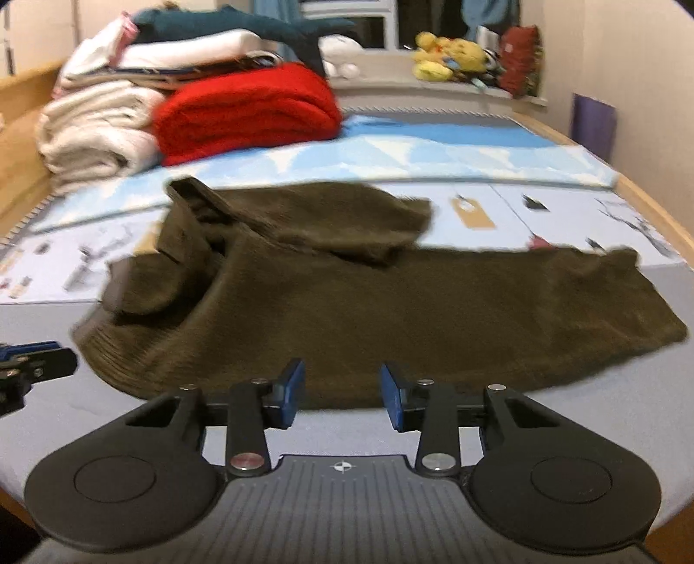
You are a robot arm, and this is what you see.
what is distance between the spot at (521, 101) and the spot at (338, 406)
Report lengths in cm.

155.6

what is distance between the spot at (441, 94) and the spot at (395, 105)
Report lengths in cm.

21.8

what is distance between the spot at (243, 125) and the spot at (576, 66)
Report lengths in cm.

150.0

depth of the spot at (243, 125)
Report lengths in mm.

777

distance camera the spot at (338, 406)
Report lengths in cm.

25.9

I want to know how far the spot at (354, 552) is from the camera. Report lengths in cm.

3.6

